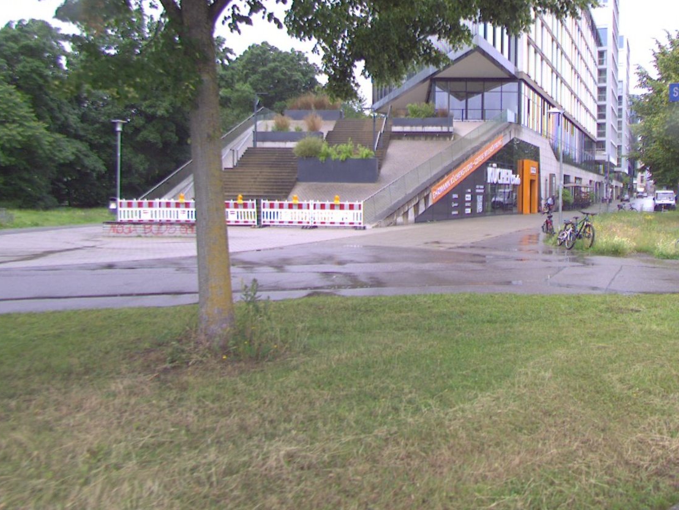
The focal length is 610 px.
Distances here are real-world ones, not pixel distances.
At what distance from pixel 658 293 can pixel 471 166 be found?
1024 inches

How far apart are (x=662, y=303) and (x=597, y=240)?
8.40 meters

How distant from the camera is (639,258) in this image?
47.7 ft

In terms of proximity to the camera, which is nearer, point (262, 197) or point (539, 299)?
point (539, 299)

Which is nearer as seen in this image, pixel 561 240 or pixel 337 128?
pixel 561 240

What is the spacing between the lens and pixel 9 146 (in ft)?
124

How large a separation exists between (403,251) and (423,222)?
541 inches

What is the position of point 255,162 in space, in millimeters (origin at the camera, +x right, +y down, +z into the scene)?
(-4542, -4899, 33769)

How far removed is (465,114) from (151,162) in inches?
1023

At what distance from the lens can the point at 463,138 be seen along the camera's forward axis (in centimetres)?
3724

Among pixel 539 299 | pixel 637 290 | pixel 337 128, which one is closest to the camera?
pixel 539 299

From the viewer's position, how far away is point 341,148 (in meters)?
30.4

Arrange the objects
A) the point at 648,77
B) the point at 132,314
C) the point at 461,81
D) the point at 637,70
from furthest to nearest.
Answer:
the point at 461,81, the point at 637,70, the point at 648,77, the point at 132,314

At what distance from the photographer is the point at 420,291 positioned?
9.36 meters

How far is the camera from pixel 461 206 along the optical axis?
33.3 meters

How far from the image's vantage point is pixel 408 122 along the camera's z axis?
3907 centimetres

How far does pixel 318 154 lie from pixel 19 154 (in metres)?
20.6

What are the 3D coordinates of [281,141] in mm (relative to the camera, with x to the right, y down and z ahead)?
(-3367, -6442, 36277)

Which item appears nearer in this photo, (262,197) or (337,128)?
(262,197)

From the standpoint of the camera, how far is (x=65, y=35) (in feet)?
18.8

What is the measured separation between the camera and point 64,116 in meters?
43.8

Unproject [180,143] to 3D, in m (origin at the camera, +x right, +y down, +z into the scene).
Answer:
(-13.95, -9.66, 55.88)

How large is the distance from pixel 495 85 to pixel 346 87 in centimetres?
4116
